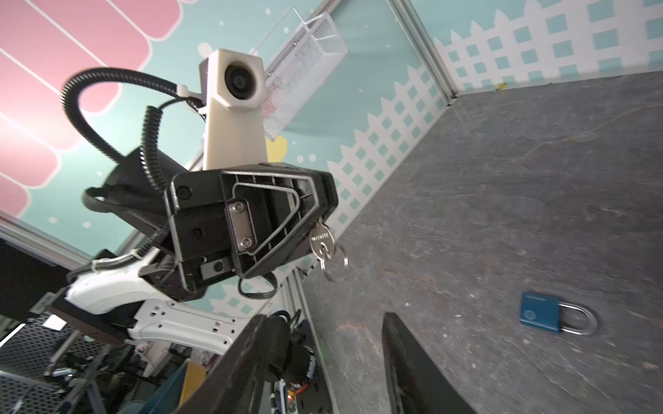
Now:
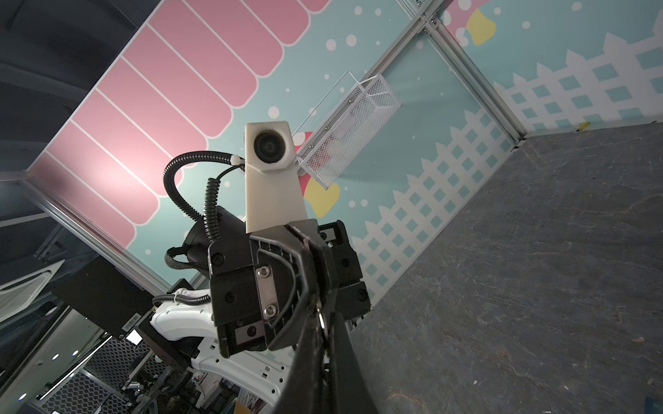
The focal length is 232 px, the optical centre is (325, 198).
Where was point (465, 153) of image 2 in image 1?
[407, 109]
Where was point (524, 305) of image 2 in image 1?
[447, 239]
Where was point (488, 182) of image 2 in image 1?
[424, 137]
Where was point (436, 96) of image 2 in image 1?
[383, 48]
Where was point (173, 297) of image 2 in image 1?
[91, 267]
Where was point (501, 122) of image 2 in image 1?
[438, 80]
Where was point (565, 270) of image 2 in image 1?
[478, 207]
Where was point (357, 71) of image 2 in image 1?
[303, 11]
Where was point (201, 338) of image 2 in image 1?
[139, 304]
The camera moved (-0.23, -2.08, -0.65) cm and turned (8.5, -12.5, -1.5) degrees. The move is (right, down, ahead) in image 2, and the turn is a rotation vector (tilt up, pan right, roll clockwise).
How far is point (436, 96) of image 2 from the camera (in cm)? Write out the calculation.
Same point in image 1: (383, 48)
Lens distortion: small, but non-square pixels can throw off triangulation
Depth by eye ≈ 67.1 cm
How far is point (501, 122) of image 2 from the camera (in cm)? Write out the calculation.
Same point in image 1: (438, 80)
Lens distortion: small, but non-square pixels can throw off triangulation
Depth by eye ≈ 68.1 cm
